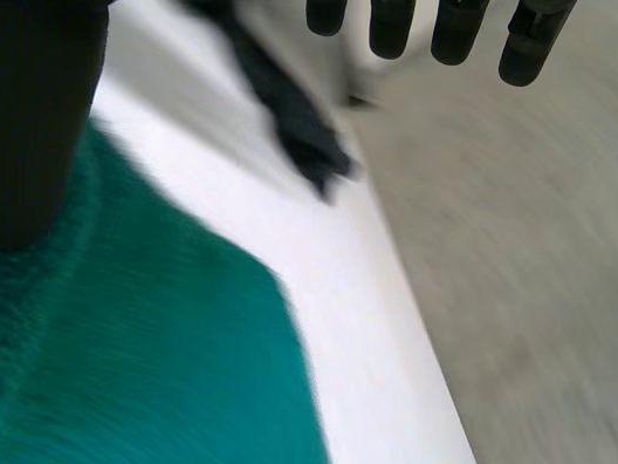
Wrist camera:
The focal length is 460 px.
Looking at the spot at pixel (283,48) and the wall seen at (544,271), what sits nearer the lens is the spot at pixel (283,48).
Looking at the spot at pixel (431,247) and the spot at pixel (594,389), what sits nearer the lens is the spot at pixel (594,389).
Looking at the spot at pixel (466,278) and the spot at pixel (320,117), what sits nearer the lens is the spot at pixel (320,117).
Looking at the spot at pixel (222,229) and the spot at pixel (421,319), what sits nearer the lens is the spot at pixel (222,229).
